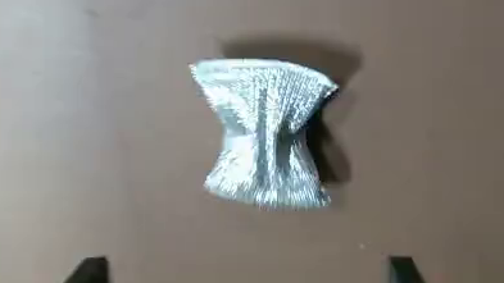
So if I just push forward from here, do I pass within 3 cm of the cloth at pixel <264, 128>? yes
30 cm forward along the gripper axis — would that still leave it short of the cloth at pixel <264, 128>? no
